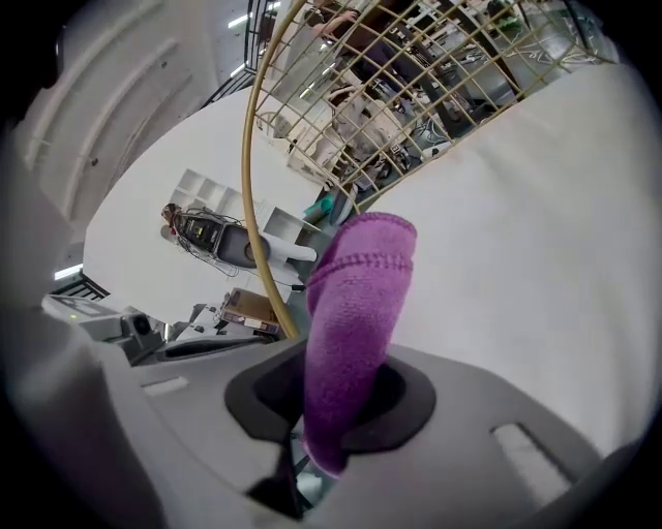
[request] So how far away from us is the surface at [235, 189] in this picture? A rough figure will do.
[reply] ~1.7 m
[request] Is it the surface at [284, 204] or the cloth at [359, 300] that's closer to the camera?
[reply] the cloth at [359, 300]
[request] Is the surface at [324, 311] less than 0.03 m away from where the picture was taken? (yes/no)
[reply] no
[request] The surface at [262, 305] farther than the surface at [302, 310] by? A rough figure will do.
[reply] ~0.5 m
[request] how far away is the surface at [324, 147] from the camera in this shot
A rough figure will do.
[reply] ~1.9 m
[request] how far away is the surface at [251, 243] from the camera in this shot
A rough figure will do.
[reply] ~0.2 m
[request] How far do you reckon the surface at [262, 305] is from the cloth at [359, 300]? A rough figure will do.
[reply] ~2.2 m
